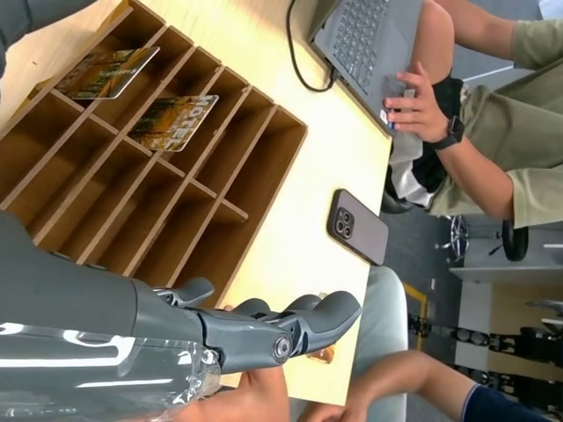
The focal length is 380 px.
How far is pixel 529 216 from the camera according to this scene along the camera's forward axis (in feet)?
2.755

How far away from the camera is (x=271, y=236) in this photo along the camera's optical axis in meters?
0.439

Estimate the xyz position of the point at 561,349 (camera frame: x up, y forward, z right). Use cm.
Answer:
(-68.5, 198.0, 137.3)

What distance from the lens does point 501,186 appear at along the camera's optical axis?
32.41 inches

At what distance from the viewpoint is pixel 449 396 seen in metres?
0.833

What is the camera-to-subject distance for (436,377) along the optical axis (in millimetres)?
860

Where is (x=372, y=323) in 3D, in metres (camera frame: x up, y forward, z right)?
(-0.267, 0.920, 0.214)

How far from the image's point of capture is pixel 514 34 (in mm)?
961

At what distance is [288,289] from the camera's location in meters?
0.458

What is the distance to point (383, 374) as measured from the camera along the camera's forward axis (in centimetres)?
83.2

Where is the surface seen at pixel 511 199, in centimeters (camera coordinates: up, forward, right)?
(2.4, 83.1, 47.5)

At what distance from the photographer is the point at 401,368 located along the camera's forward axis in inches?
33.51

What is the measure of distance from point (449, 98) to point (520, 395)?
190.0 cm
